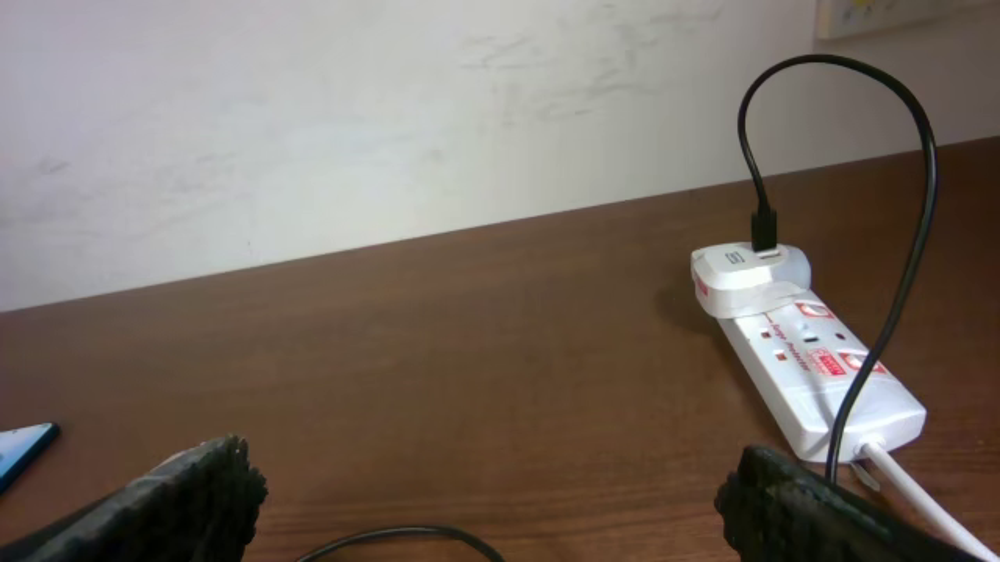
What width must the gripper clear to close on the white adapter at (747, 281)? 4.7 cm
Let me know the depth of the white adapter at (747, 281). 33.1 cm
